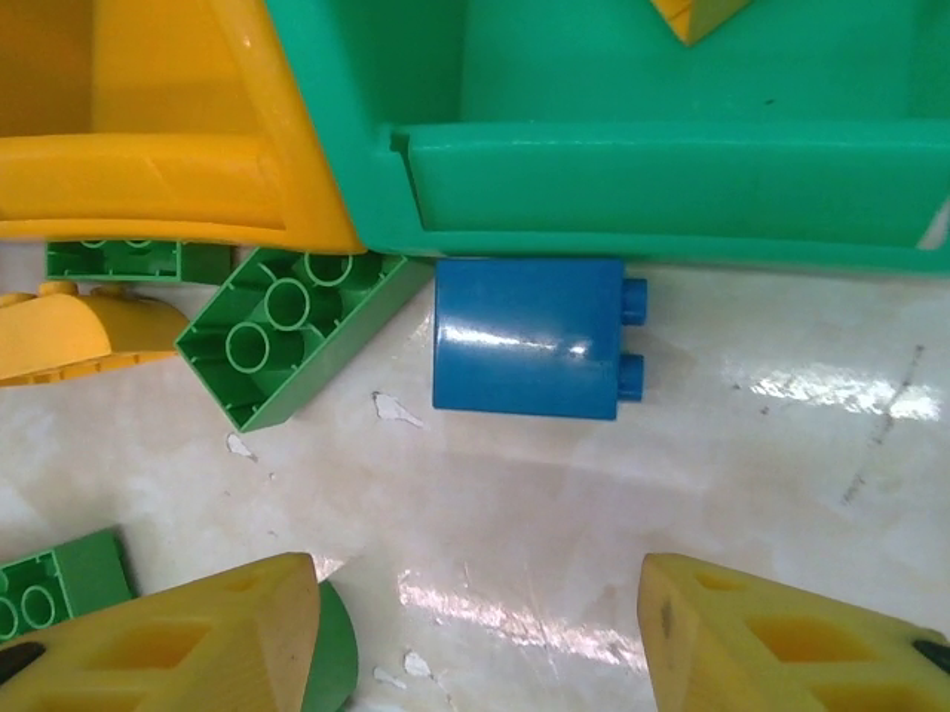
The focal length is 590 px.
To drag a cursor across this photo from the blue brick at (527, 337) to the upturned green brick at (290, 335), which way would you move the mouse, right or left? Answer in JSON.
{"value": "left"}
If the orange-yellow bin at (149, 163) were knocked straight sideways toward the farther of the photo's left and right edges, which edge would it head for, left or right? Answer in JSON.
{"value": "right"}
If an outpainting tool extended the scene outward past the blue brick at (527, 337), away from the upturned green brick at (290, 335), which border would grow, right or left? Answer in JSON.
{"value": "right"}
